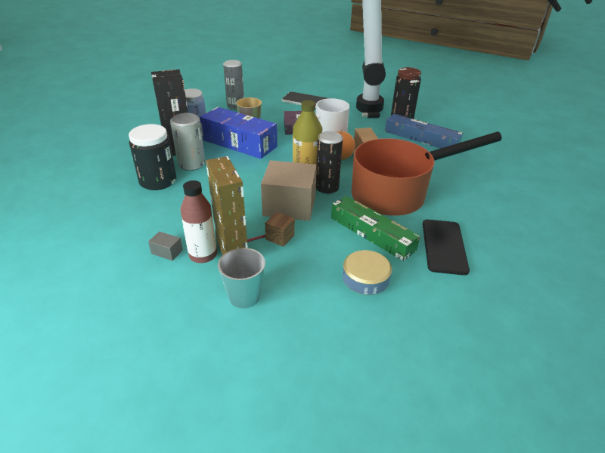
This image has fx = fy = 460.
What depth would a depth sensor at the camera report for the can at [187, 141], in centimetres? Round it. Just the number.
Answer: 104
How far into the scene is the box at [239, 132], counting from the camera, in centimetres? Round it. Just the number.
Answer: 113
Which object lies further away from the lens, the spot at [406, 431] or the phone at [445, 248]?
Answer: phone at [445, 248]
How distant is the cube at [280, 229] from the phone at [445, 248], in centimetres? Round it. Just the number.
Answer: 32
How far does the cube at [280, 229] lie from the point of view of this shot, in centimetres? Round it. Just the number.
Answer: 86
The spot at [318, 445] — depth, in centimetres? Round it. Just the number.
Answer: 58
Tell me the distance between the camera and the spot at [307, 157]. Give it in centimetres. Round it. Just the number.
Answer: 101
